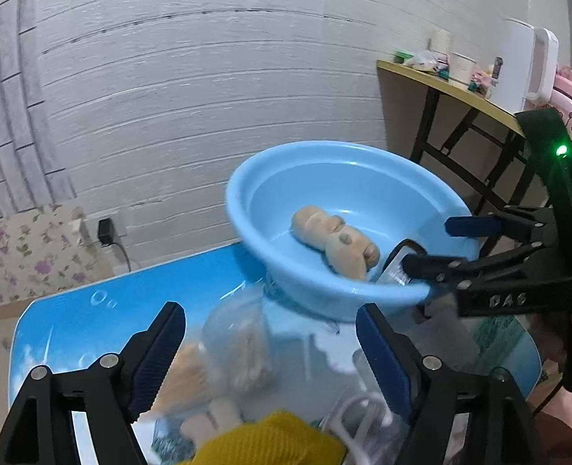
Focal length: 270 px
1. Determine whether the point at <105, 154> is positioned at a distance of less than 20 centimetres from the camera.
No.
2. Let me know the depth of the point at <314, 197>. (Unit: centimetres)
35.3 centimetres.
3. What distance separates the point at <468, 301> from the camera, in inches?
4.6 inches.
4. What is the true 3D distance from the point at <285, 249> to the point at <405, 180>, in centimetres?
17.8 centimetres.
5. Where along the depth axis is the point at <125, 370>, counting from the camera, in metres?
0.063 metres.
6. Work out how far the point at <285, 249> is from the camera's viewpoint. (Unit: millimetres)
312 millimetres.
